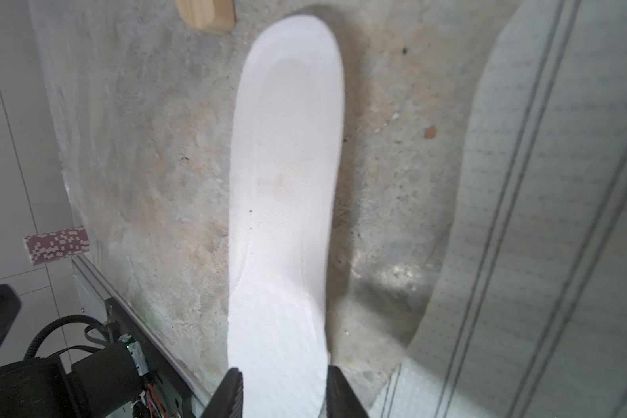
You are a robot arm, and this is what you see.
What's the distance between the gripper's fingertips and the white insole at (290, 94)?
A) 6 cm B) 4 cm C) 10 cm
C)

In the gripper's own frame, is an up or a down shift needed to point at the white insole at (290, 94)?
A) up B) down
A)

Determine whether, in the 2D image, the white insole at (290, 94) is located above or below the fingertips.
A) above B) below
A)

